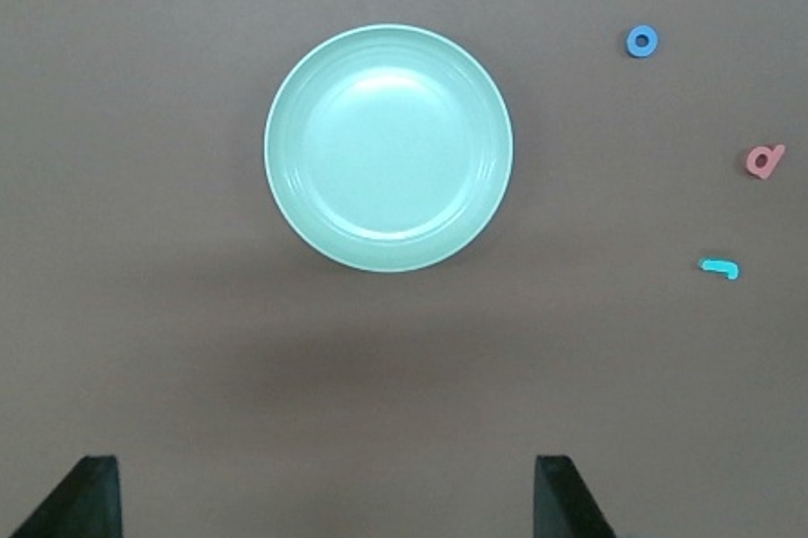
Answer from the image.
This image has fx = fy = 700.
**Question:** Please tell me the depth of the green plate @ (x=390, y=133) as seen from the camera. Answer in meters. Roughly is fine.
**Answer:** 0.58

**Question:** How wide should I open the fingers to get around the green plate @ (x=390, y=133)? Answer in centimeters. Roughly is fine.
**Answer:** 20

